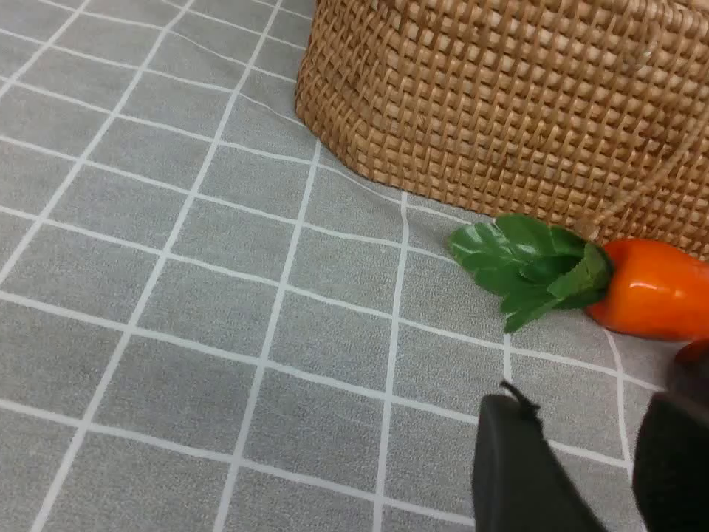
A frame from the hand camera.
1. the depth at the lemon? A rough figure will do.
This photo doesn't show any lemon.
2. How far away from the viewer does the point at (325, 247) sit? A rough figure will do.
Around 0.29 m.
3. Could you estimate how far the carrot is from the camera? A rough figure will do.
Roughly 0.30 m from the viewpoint.
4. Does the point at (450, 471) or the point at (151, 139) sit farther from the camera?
I'd go with the point at (151, 139).
